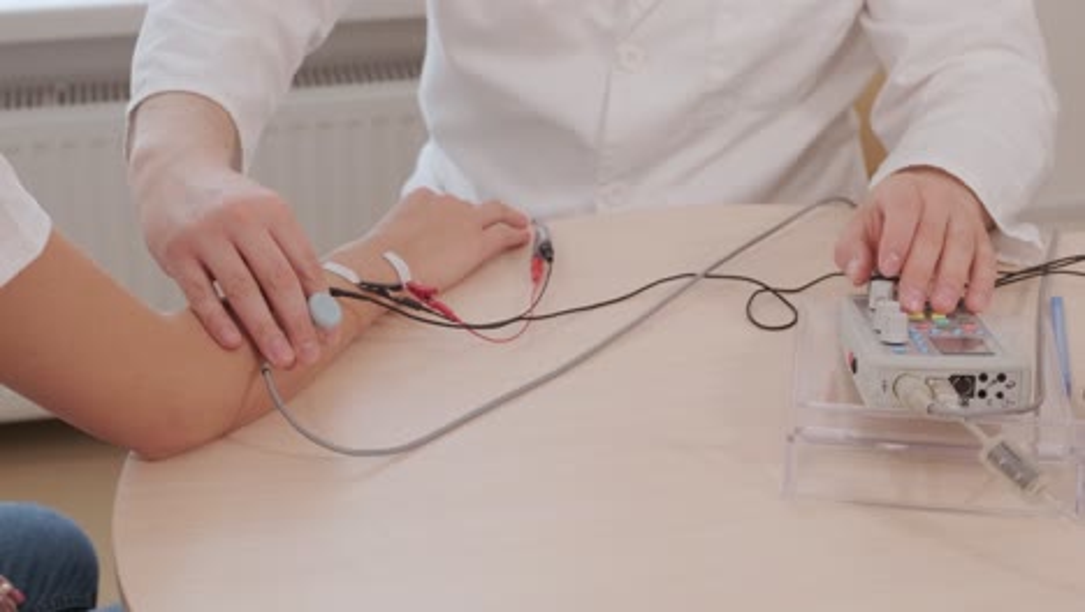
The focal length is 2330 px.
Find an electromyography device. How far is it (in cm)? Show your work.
Pixel: (928, 358)
Edge pixels: (840, 325), (1030, 395)
Apparent span = √((1030 - 840)² + (395 - 325)²) = 202 px
Actual span ≈ 15.0 cm
Depth = focal length × actual span / apparent span = 2330 × 15.0 / 202 = 173.0 cm
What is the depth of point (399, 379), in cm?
188.1
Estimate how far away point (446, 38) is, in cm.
234.2
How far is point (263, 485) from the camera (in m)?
1.732
